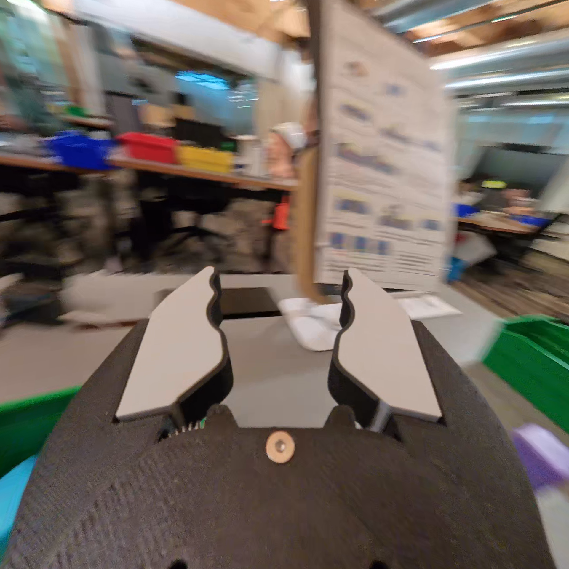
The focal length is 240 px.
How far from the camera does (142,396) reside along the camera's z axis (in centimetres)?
6.3

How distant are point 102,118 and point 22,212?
2079 mm

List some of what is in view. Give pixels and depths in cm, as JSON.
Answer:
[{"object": "grey worktop", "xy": [277, 369], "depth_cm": 40.2}]

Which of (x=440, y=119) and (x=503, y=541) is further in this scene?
(x=440, y=119)

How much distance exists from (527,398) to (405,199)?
0.45 m

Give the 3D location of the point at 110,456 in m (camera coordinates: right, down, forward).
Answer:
(-0.038, 0.037, 0.052)

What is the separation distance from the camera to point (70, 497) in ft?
0.15

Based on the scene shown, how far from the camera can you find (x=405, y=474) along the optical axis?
4.6 cm

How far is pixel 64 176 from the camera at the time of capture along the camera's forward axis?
1268 millimetres

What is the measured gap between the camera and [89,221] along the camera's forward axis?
90.39 inches

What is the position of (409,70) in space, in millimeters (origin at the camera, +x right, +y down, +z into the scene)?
(215, -369, 411)

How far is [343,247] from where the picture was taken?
0.36 m

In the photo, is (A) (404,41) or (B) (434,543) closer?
(B) (434,543)

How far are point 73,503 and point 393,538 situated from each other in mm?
58

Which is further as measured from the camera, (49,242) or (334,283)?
(49,242)

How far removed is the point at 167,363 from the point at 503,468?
0.09 metres

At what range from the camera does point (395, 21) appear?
305.8 centimetres

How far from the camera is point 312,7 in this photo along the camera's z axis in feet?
1.11
